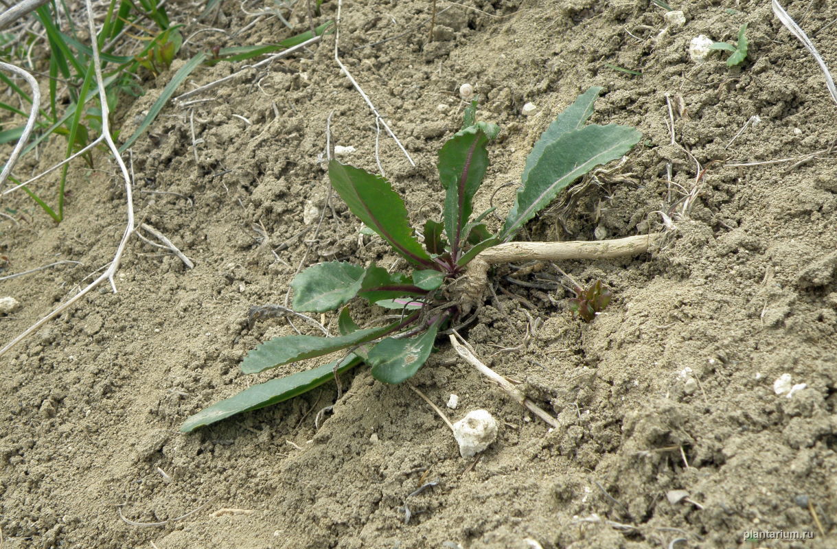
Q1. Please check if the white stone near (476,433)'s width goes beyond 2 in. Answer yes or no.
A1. no

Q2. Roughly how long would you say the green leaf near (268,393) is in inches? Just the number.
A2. 3.6

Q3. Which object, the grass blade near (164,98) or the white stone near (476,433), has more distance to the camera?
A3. grass blade

